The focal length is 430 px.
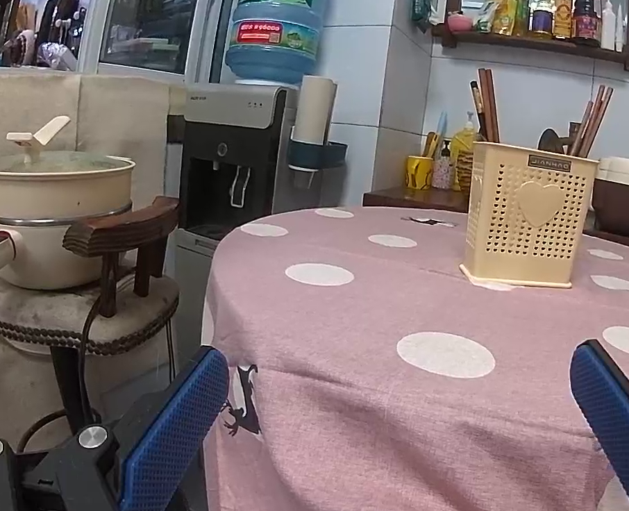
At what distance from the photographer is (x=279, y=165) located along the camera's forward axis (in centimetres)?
104.5

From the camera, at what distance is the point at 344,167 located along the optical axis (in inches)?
47.90

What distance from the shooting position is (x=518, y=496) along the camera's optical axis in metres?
0.181

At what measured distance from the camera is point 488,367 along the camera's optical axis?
0.869 ft

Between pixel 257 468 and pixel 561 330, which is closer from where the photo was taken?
pixel 257 468

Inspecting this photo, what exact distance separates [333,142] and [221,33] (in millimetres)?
508

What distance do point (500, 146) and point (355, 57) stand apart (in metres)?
0.863

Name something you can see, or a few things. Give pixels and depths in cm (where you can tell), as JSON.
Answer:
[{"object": "water dispenser", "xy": [238, 148]}, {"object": "cream perforated utensil holder", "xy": [526, 221], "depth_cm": 42.1}, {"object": "round table", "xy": [468, 384], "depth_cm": 24.5}, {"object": "cream pot", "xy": [52, 203], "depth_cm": 49.4}]

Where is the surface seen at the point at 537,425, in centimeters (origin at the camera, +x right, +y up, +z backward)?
(11.7, -9.7, -19.7)

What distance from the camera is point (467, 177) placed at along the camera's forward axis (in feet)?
3.535

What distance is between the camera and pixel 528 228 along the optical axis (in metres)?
0.423

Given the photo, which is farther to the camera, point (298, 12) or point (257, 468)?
point (298, 12)

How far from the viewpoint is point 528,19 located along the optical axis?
1.126 meters

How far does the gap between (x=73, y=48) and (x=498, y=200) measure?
41.18 inches

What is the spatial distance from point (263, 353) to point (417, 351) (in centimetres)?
10.8

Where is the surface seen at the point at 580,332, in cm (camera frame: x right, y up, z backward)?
(22.7, -7.2, -31.5)

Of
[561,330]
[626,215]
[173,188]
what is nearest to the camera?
[561,330]

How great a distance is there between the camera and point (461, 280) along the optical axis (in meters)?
0.449
